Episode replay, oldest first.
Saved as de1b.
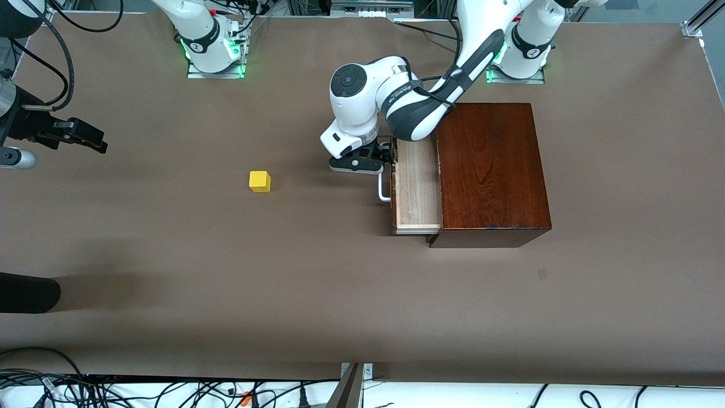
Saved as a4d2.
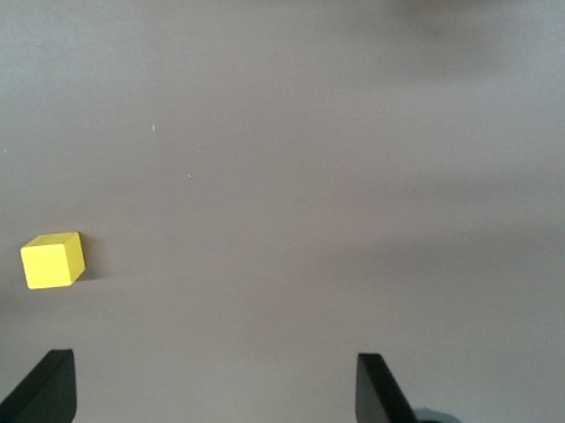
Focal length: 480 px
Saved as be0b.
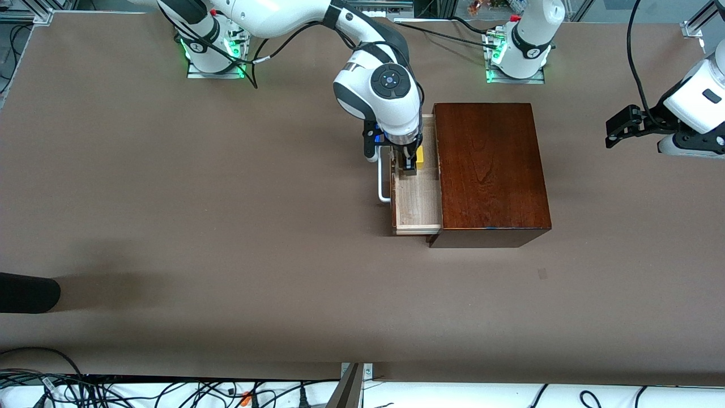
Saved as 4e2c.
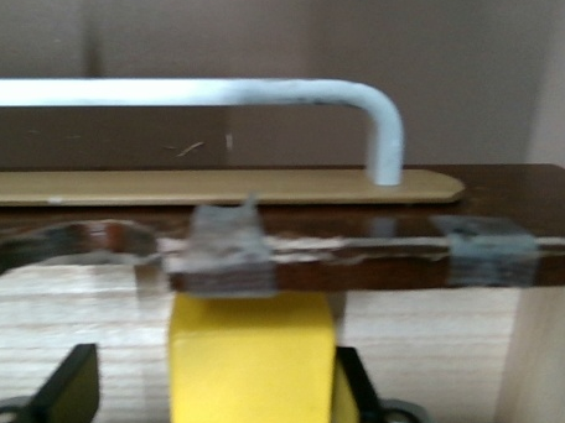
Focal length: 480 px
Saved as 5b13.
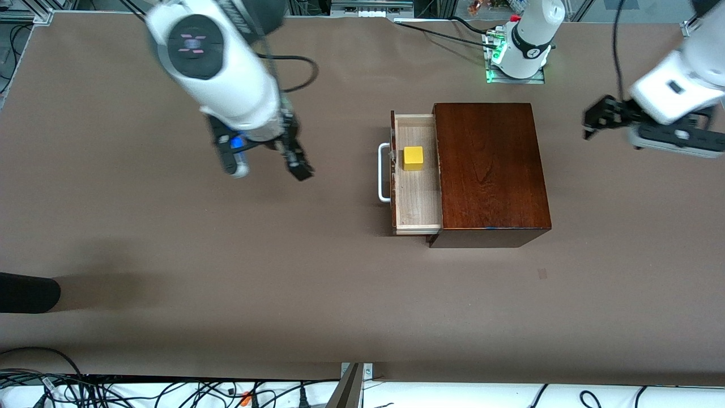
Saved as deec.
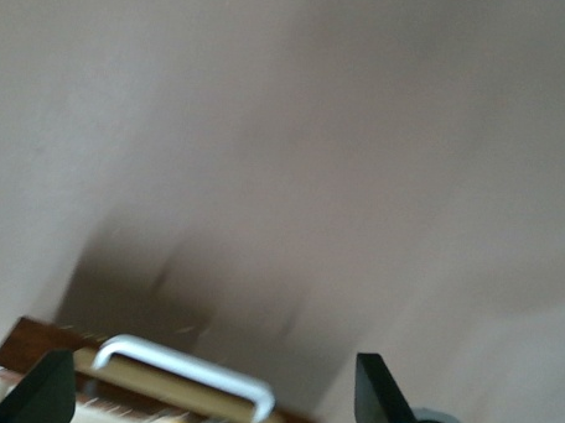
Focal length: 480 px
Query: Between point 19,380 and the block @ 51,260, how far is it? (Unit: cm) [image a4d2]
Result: 20.3 cm
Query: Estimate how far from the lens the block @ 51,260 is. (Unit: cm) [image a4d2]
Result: 50.7 cm
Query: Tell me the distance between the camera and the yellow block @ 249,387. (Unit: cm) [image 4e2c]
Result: 14.6 cm
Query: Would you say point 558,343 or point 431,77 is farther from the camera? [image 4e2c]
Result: point 431,77
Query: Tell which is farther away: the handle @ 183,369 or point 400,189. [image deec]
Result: point 400,189
